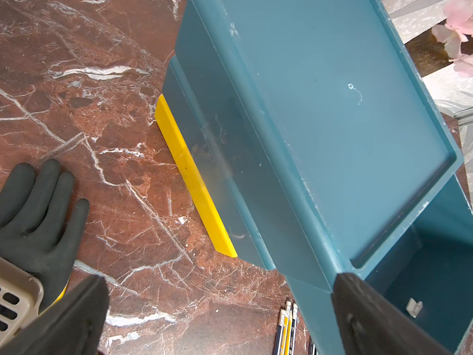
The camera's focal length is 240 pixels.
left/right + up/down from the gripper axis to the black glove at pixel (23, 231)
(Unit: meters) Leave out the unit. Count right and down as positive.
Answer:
[-0.206, 0.094]
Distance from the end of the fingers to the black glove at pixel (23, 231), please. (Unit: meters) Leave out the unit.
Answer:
0.258
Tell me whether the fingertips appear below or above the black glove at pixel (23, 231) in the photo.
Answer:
below
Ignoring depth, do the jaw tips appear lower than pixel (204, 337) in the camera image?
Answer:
no
